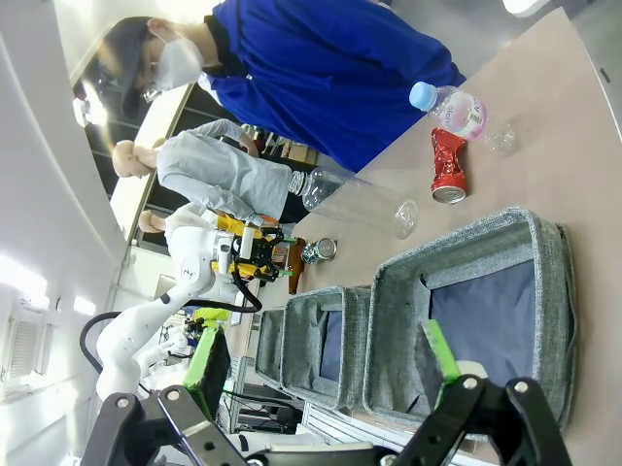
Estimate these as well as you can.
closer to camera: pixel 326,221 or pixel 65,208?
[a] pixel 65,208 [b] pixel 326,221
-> b
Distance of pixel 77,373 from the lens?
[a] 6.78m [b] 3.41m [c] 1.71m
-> b
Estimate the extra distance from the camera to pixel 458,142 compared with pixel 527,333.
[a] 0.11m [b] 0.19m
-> b
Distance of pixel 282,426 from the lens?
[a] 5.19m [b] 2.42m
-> b
